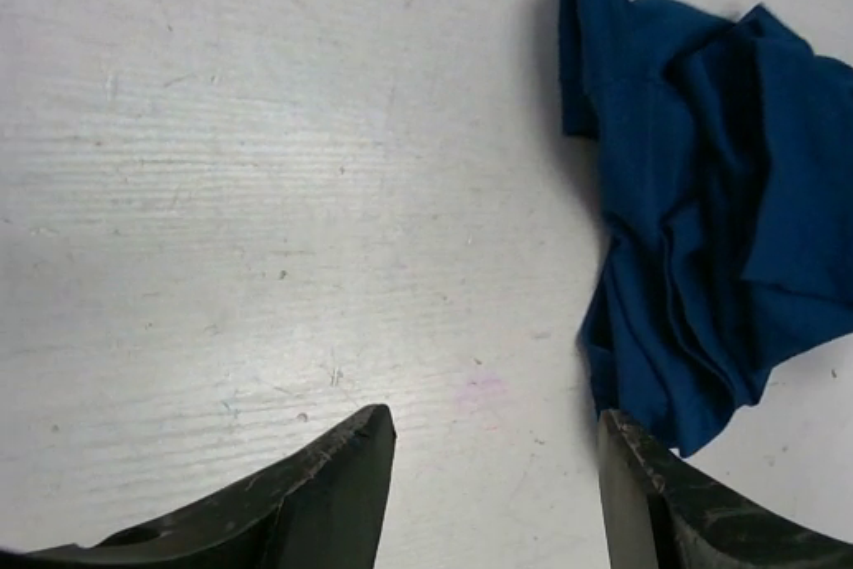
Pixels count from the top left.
What is the forward (approach-axis) distance from the jaw tips to the blue cloth @ <786, 210>? 17.1 cm.
In the left-right direction, how far is the blue cloth @ <786, 210> from the fingers? 13.6 cm right.
